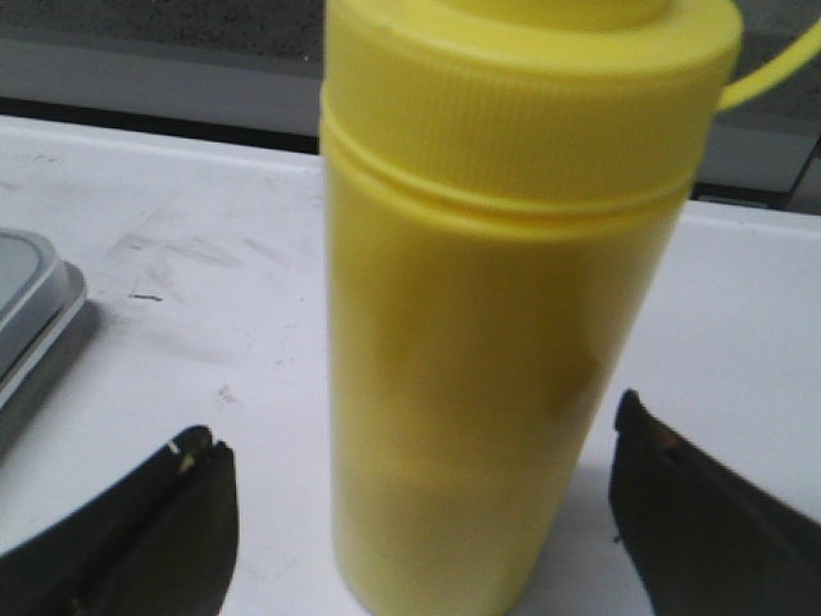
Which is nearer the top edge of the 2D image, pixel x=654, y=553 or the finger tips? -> The finger tips are nearer the top of the 2D image than pixel x=654, y=553.
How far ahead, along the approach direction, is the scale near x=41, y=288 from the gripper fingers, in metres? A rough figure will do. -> In the pointing direction, the distance still to close between the jaws and the scale near x=41, y=288 is 0.11 m.
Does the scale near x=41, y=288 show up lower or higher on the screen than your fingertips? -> The scale near x=41, y=288 is higher in the photo.
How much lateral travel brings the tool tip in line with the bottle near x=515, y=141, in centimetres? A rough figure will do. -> I need to move sideways to line up with the bottle near x=515, y=141, and the move is 1 cm to the right.
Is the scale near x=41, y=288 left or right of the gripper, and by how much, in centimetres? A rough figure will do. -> Measured left/right from the fingertips, the scale near x=41, y=288 sits 13 cm to the left.
